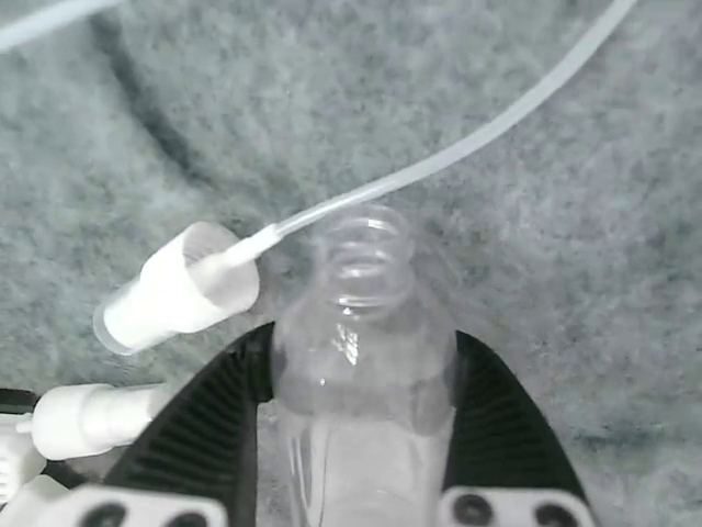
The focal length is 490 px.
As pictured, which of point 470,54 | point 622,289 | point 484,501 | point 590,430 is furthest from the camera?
point 590,430

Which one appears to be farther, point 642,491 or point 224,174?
point 642,491

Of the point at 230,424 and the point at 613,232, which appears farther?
the point at 613,232

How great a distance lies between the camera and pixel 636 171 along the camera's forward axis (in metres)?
0.108

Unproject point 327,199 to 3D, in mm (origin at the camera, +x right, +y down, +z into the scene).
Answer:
(-8, -16, 121)

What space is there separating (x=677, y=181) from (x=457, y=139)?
4.8 centimetres

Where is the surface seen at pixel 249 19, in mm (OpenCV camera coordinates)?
(-23, -51, 104)

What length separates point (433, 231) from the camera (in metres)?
0.121

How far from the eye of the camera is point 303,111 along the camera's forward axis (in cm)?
11.2

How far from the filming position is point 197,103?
0.114m

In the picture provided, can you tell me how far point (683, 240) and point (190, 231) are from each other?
11.7 centimetres

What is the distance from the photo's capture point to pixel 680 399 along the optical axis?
13.5 centimetres

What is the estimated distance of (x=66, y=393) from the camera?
16.0 centimetres

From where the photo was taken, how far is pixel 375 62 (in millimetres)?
105

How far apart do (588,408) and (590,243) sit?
0.053m

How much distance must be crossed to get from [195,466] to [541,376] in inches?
3.72

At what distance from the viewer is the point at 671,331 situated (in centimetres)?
12.6

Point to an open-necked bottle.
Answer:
(360, 385)
